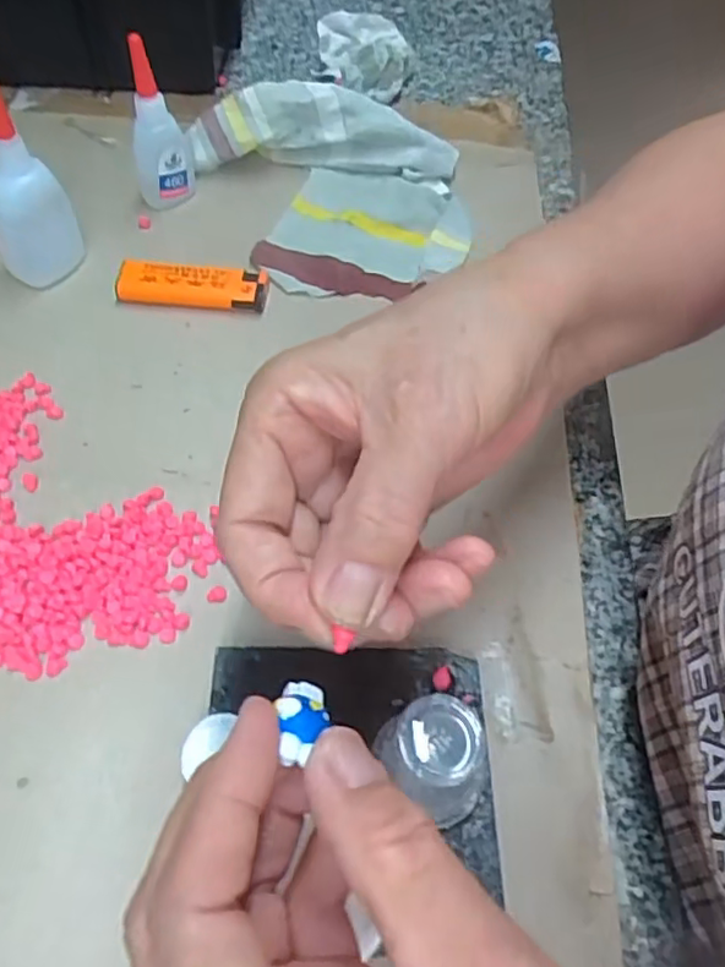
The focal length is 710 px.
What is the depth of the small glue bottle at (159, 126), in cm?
41.1
